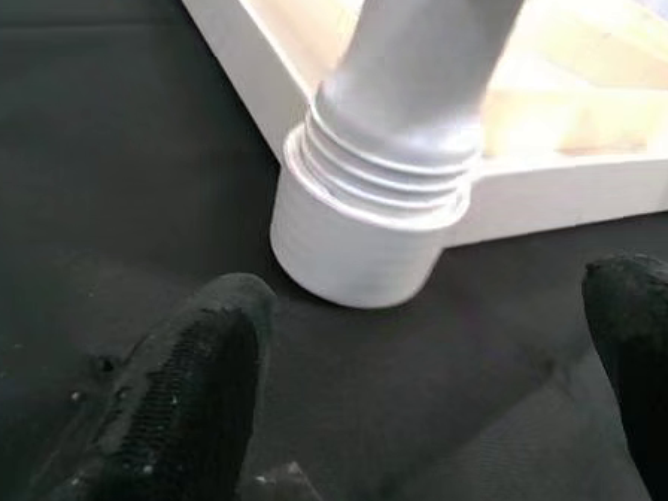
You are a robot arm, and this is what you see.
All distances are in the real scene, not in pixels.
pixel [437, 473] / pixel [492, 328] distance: 0.059 metres
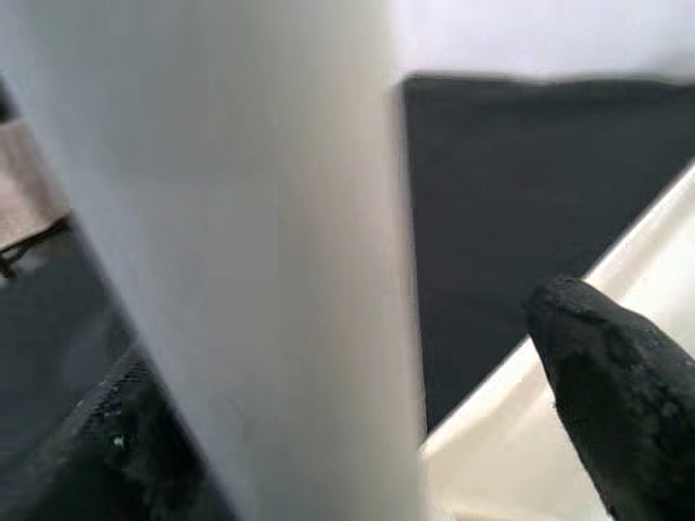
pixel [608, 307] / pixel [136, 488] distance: 0.079 metres
